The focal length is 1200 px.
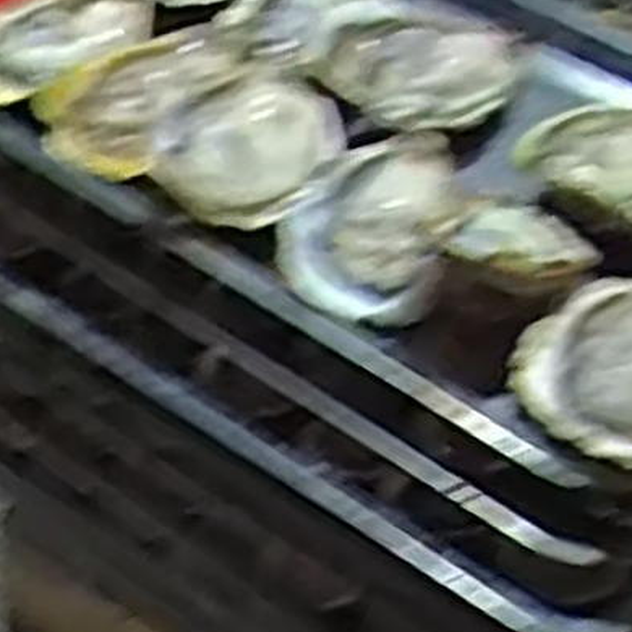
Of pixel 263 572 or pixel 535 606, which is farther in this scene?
pixel 263 572

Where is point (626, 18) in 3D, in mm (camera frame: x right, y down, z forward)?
(355, -341, 1489)

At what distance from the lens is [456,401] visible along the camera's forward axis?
0.465 meters

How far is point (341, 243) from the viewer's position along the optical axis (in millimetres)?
521

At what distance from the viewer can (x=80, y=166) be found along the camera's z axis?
551 mm

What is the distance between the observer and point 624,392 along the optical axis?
0.466 m

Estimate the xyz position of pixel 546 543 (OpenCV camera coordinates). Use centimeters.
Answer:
(8.7, 8.7, 46.3)

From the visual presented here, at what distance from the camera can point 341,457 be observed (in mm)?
522

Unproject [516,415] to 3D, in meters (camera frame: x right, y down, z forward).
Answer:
(0.074, 0.038, 0.460)

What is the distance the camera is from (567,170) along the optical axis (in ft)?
1.903

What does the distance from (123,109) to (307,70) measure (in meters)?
0.095

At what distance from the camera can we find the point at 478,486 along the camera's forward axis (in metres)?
0.473

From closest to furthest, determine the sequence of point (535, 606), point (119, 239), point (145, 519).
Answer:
point (535, 606) < point (119, 239) < point (145, 519)

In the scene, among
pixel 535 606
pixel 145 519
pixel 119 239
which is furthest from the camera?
pixel 145 519

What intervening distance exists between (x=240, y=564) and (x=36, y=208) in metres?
0.198

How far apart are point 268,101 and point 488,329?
0.529 ft

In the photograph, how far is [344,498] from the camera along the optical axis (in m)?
0.508

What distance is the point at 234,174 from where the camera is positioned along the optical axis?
0.546 meters

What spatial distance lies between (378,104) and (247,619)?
0.866 feet

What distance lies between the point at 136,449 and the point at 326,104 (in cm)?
19.4

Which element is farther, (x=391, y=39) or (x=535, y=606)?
(x=391, y=39)

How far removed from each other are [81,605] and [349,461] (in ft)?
0.826
